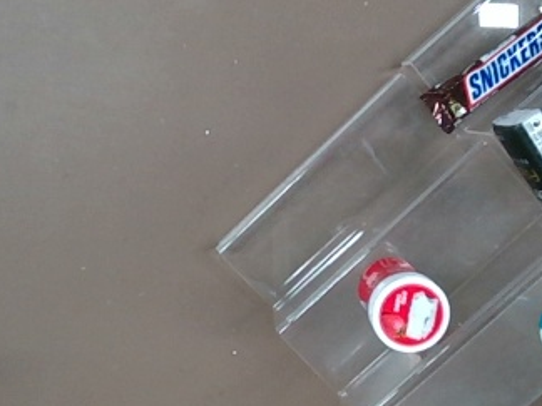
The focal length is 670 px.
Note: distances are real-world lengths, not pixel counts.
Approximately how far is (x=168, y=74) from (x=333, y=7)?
15.5cm

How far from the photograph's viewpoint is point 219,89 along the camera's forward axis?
1.924 feet

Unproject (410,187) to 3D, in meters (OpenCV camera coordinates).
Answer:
(0.124, -0.013, 0.590)

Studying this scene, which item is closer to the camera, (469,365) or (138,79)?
(469,365)

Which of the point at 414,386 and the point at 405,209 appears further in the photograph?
the point at 405,209

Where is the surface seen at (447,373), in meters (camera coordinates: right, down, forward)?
(0.140, 0.136, 0.524)

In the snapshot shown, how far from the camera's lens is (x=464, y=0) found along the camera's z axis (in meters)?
0.576

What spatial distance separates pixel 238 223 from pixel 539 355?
27.4 cm

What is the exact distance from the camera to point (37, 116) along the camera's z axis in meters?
0.591

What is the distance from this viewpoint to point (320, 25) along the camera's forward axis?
58.0 centimetres

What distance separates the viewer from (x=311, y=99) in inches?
23.12

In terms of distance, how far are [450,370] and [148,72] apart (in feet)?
1.172

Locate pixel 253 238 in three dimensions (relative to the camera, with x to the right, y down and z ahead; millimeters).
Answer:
(-16, 32, 597)

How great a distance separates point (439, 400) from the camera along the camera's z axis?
52.7cm

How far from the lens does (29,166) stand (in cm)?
59.6

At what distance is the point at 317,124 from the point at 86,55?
0.211 metres

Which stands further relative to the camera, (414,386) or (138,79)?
(138,79)

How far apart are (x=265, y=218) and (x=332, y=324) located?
0.369ft

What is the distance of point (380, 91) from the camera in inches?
22.90

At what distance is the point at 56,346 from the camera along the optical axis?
2.017ft

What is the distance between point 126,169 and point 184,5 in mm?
152
